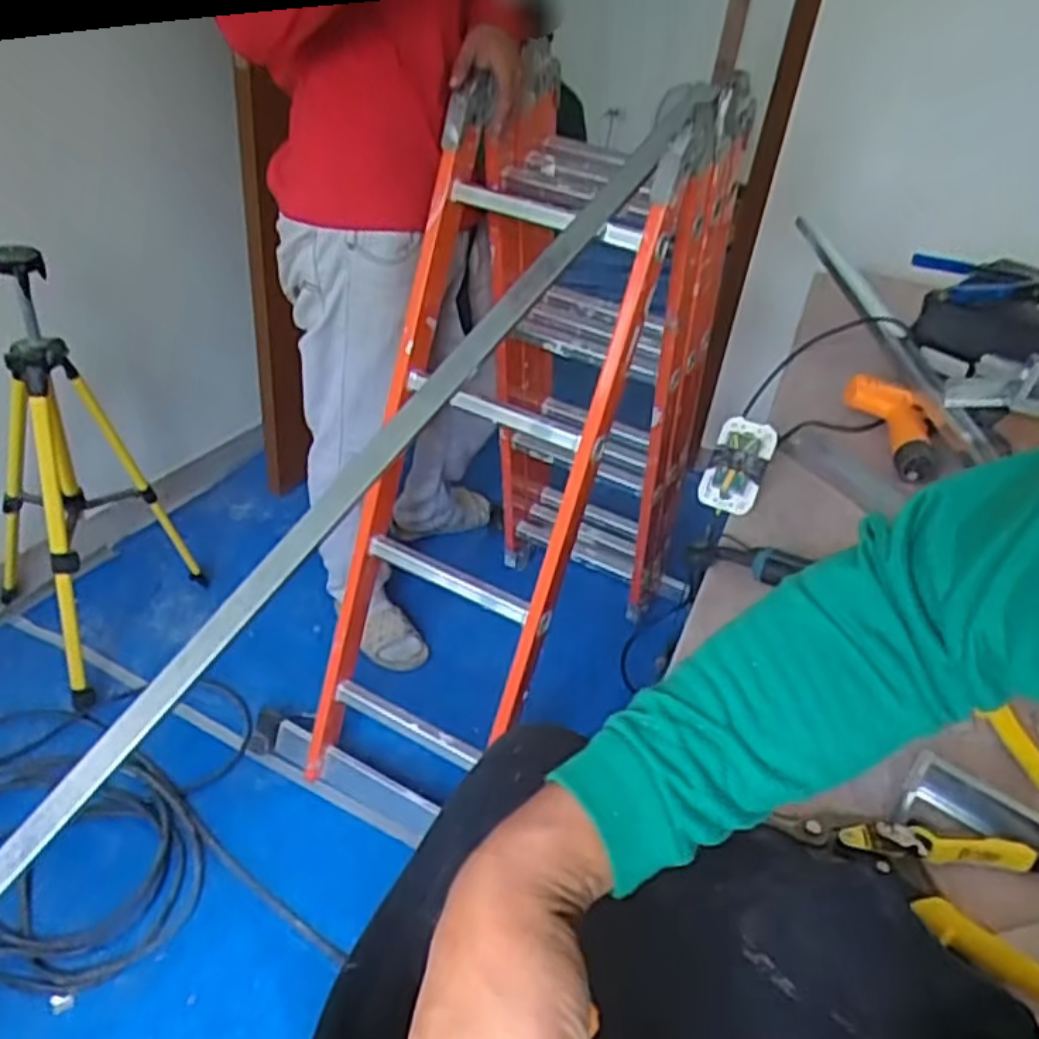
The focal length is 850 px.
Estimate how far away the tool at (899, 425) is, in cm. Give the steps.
Edge pixels: (857, 374), (933, 477)
Physical span across the view ≈ 17.4 cm
Span in pixels = √((933 - 857)² + (477 - 374)²) = 128 px
Depth = focal length × physical span / span in pixels = 850 × 17.4 / 128 = 115.5 cm
